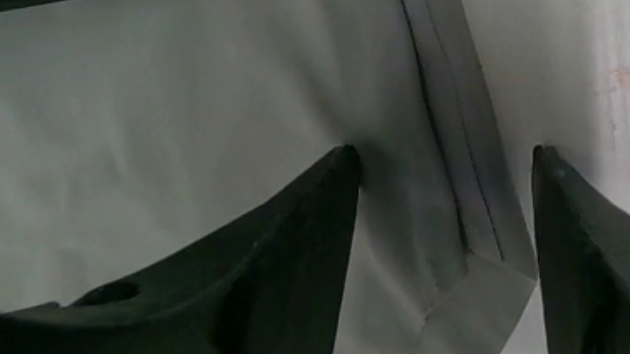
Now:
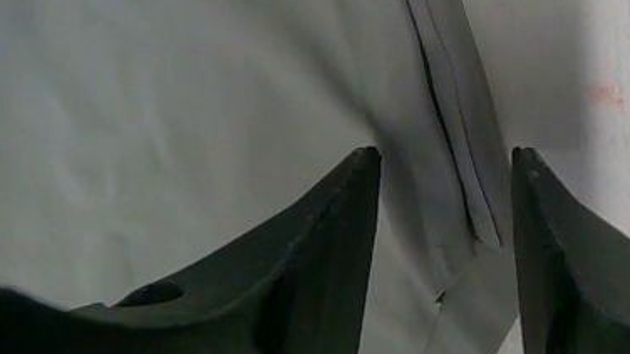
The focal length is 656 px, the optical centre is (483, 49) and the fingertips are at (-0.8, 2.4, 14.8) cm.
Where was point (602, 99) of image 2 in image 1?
out of view
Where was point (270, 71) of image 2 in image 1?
[245, 74]
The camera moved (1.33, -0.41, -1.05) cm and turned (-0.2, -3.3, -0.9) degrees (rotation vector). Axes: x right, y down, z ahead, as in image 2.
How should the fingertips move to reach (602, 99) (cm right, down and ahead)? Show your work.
In image 1: out of view, so can't triangulate
Depth ~ 15.4 cm
Right of the camera = (x - centre x) * depth / focal length = (602 - 483) * 15.4 / 656 = 2.8 cm
Down from the camera = (y - centre y) * depth / focal length = (99 - 49) * 15.4 / 656 = 1.2 cm
Offset = (right, down, depth) - fingertips = (2.8, 1.2, 15.4) - (-0.8, 2.4, 14.8) = (3.6, -1.2, 0.6) cm
Would the fingertips close on that exact spot? maybe
